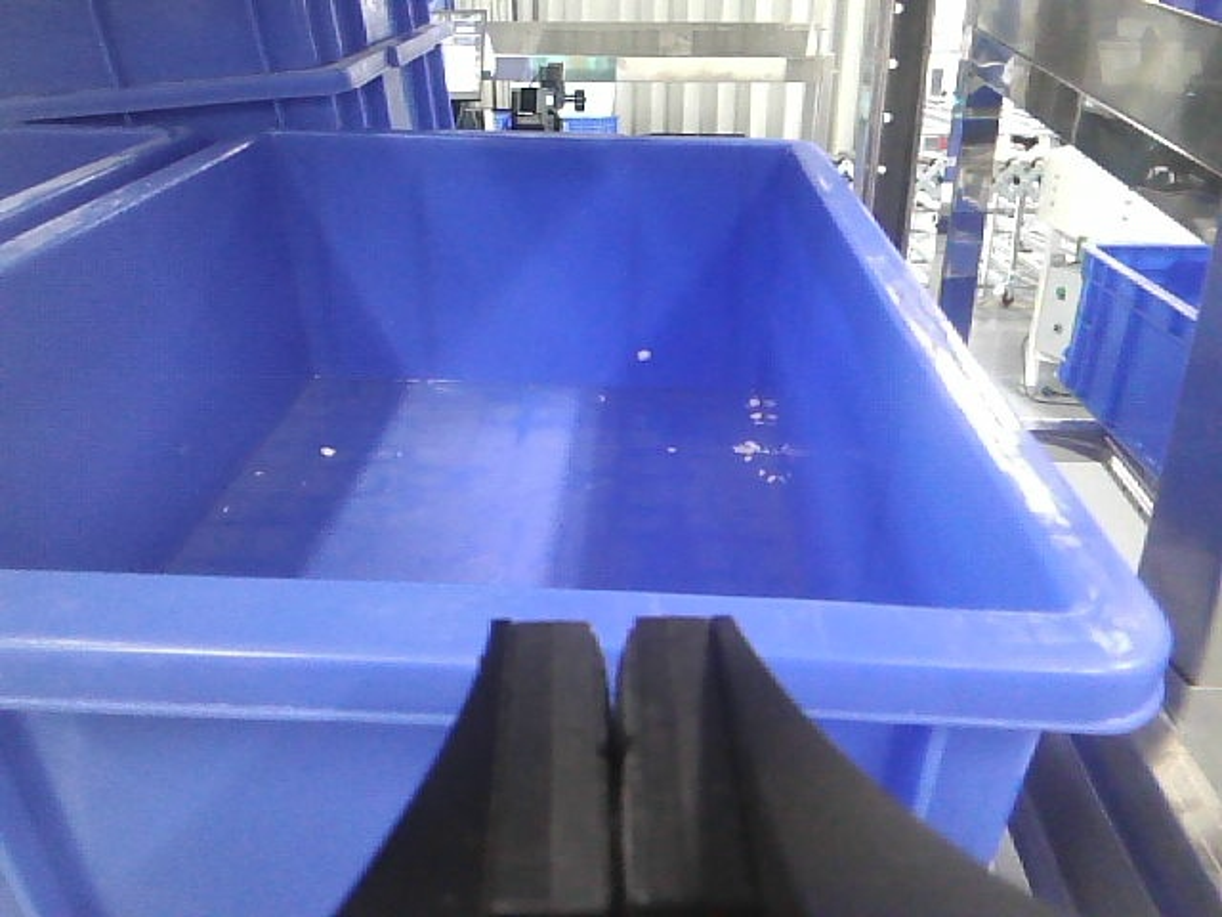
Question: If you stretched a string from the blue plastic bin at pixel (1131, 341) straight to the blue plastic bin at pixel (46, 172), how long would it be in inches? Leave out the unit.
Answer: 36.2

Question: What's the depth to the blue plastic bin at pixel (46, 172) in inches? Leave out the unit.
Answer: 23.9

